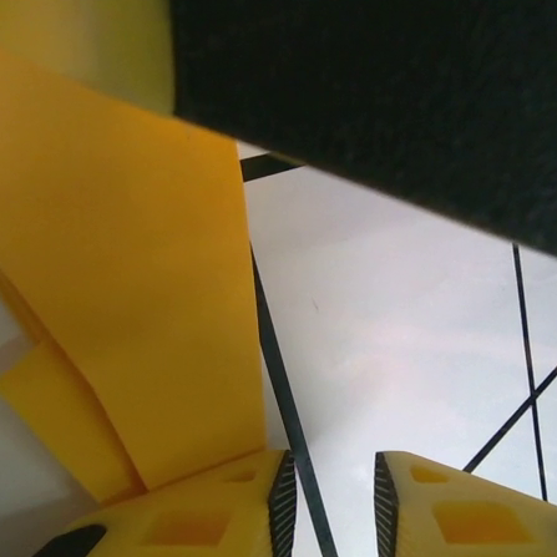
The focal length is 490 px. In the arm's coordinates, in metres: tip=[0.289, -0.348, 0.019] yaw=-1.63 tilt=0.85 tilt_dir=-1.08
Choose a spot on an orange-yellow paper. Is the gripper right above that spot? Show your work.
Orange-yellow paper: at (102, 203)
Going straight down, the gripper lands at: (296, 456)
Error right in the picture ≈ -0.038 m
Error up in the picture ≈ 0.049 m
Picture right, in the arm's axes = (cos(yaw), sin(yaw)) = (cos(-1.63), sin(-1.63)) = (-0.059, -0.998)
Picture up, in the arm's axes = (-sin(yaw), cos(yaw)) = (0.998, -0.059)
Move = error right · picture right + error up · picture up = -0.038 · (-0.059, -0.998) + 0.049 · (0.998, -0.059) = (0.051, 0.035) m
New position = tip + move = (0.289, -0.348) + (0.051, 0.035) = (0.340, -0.313) m
Distance to move = √(0.051² + 0.035²) = 0.062 m
Lined up (within 0.02 m)? 0.062 ≥ 0.02, so no
